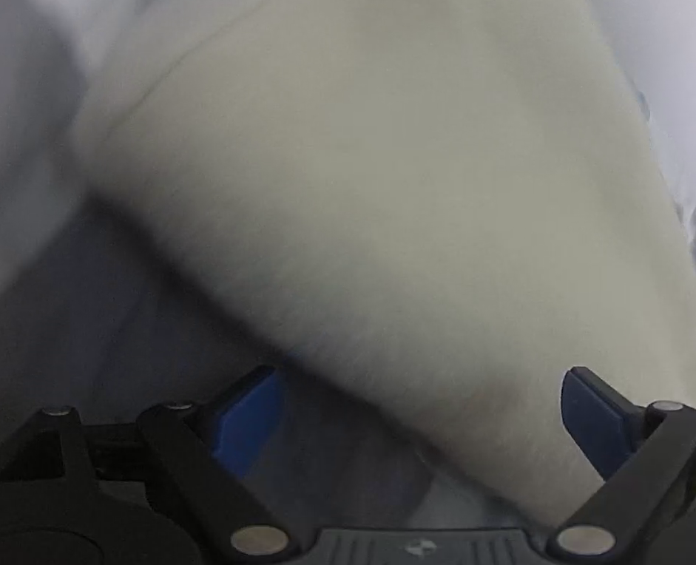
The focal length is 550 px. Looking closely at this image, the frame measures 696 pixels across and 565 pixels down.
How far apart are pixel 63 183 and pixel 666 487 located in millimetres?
165

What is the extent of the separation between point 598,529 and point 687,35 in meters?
1.32

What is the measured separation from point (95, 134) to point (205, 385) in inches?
3.13

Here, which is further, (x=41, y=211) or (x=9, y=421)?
(x=41, y=211)

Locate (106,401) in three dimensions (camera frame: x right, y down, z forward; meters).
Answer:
(-0.068, 0.034, 0.143)

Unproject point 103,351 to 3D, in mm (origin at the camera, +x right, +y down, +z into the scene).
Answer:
(-70, 20, 147)

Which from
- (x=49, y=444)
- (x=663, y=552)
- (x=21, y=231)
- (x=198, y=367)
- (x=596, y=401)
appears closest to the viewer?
(x=663, y=552)

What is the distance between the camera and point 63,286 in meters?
0.14

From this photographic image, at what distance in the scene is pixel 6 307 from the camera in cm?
12.9

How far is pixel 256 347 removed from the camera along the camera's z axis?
0.576 ft

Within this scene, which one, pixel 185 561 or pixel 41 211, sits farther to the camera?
pixel 41 211

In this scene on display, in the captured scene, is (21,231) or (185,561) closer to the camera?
(185,561)

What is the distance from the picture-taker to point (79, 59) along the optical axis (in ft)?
0.52

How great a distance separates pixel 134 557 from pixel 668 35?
1.35m

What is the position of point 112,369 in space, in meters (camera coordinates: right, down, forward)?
(-0.067, 0.025, 0.147)

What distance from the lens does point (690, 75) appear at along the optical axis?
3.465ft

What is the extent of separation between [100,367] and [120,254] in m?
0.03

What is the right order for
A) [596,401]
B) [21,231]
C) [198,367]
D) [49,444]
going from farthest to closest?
[198,367] > [21,231] > [596,401] > [49,444]

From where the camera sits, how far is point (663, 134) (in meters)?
1.19

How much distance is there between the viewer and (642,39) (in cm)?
104.7

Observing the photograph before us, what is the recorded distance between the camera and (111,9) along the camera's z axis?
16.8 cm

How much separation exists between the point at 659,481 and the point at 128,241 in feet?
0.49

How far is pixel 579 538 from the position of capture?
0.06 meters
